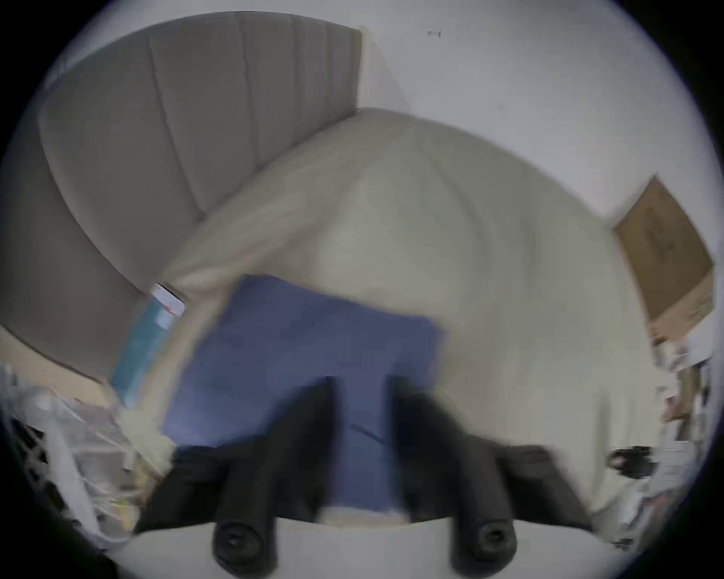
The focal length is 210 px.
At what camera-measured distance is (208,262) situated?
0.24 meters

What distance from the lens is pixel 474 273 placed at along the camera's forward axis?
27.9 cm

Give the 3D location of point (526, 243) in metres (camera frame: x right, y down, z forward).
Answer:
(0.329, -0.094, 0.340)

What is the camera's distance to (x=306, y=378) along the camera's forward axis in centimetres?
17.8

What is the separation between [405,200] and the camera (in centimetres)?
33.7

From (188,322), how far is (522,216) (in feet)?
2.08

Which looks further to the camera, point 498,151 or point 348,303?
point 498,151

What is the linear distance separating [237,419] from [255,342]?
7.7cm

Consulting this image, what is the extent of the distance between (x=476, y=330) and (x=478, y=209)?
0.847 ft

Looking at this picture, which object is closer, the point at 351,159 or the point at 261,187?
the point at 261,187

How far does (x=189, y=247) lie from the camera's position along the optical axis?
0.25 meters

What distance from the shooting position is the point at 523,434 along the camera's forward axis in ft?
0.58

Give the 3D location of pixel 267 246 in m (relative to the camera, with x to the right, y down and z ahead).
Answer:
(-0.124, -0.058, 0.260)

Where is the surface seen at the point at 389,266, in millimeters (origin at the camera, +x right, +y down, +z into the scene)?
(34, -30, 265)

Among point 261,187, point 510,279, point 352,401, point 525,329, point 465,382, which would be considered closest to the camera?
point 352,401

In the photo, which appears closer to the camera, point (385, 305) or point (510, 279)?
point (385, 305)

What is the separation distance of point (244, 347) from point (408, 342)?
0.533 ft

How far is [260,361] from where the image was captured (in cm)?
17.9

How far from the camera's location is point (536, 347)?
0.772 ft

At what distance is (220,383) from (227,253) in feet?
0.56

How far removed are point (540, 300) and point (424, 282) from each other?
0.725ft

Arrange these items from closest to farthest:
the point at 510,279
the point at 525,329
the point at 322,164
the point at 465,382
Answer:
the point at 465,382 → the point at 525,329 → the point at 510,279 → the point at 322,164

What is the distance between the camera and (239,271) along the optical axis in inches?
9.33
